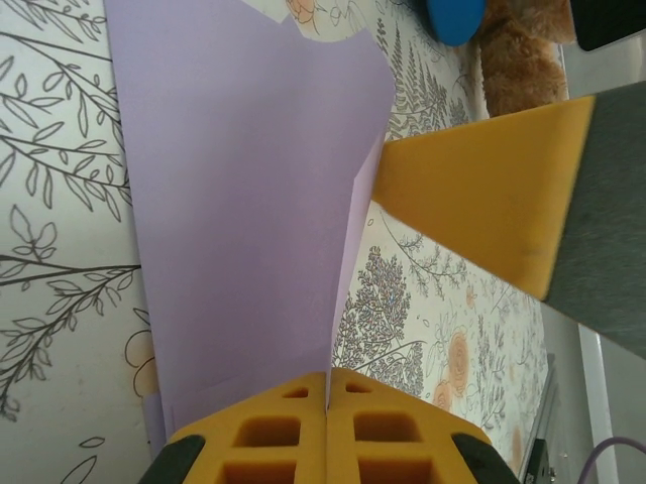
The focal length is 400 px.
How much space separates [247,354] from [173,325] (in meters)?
0.025

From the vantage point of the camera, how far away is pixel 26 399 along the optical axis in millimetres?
68

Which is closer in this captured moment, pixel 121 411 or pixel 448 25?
pixel 121 411

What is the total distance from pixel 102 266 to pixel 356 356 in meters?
0.103

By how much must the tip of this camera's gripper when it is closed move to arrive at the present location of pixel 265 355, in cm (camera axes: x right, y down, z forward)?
(-1.7, -0.2, 2.1)

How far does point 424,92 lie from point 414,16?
0.048 m

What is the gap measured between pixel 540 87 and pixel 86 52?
32.4 centimetres

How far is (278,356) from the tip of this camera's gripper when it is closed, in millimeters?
28

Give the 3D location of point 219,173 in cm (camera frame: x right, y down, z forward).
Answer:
(-2.6, -1.8, 10.6)

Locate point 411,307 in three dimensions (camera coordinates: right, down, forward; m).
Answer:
(0.047, 0.033, 0.201)

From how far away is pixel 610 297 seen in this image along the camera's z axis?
0.225 ft

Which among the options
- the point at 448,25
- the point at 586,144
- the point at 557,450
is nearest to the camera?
the point at 586,144

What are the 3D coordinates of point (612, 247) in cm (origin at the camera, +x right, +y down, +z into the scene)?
(5.0, 0.1, 6.7)

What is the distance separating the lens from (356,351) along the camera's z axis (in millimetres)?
156

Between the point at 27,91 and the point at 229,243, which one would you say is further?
the point at 229,243

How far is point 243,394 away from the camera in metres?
0.107

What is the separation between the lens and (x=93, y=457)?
0.076m

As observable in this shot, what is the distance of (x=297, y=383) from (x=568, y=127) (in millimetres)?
69

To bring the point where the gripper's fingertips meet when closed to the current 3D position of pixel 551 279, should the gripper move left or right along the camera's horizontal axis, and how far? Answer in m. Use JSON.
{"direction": "right", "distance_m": 0.039}

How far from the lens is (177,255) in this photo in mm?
94

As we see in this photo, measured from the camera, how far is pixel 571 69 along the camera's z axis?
612mm

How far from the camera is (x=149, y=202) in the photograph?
0.295 ft

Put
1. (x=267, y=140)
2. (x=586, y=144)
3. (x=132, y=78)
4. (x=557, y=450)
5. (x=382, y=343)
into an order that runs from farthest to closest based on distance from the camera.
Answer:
(x=557, y=450) > (x=382, y=343) > (x=267, y=140) > (x=132, y=78) > (x=586, y=144)

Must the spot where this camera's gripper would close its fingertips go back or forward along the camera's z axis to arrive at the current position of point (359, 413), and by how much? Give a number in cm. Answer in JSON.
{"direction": "back", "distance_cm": 2.3}

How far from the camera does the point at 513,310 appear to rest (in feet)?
1.320

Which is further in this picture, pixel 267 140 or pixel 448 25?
pixel 448 25

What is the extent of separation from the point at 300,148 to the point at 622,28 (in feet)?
0.359
